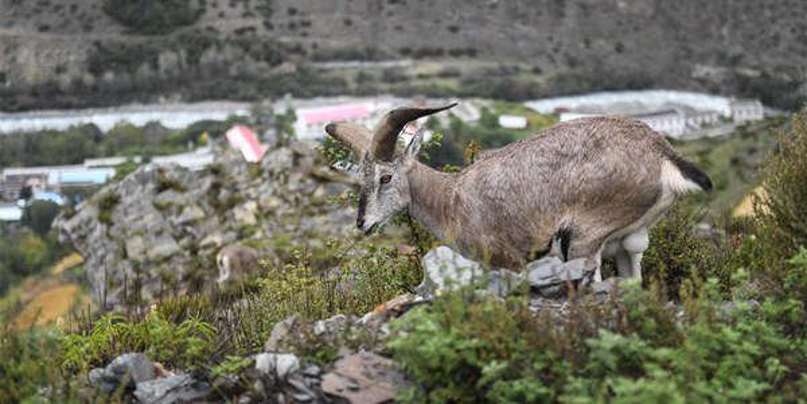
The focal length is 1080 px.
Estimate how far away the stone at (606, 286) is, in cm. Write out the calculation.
Edge pixels: (589, 288), (620, 278)
Real span ≈ 24.2 cm
Apparent span = √((620 - 589)² + (288 - 278)²) = 33 px
Depth = focal length × real span / apparent span = 1080 × 24.2 / 33 = 792.0 cm
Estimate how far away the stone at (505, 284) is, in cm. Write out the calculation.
Edge pixels: (489, 279), (523, 279)
Real span ≈ 24.2 cm
Apparent span = 523 - 489 = 34 px
Depth = focal length × real span / apparent span = 1080 × 24.2 / 34 = 768.7 cm
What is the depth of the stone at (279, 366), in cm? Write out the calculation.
Edge pixels: (254, 364), (300, 366)
Real span ≈ 29.3 cm
Apparent span = √((300 - 254)² + (366 - 364)²) = 46 px
Depth = focal length × real span / apparent span = 1080 × 29.3 / 46 = 687.9 cm
